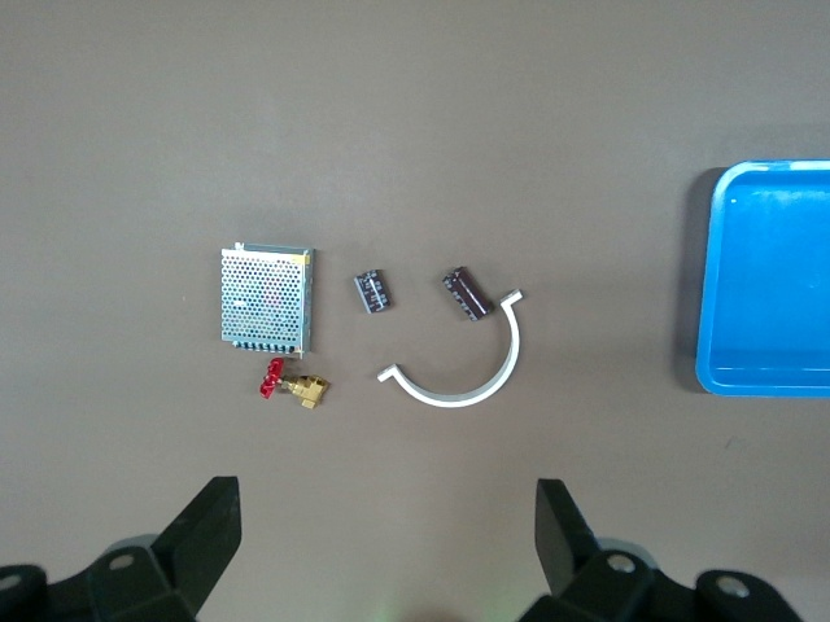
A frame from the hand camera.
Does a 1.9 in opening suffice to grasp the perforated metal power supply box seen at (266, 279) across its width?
no

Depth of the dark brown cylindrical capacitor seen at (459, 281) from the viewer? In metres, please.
That's 0.585 m.

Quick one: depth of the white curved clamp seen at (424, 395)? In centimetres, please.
Its depth is about 61.4 cm.

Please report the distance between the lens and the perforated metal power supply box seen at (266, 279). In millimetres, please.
About 584 mm.

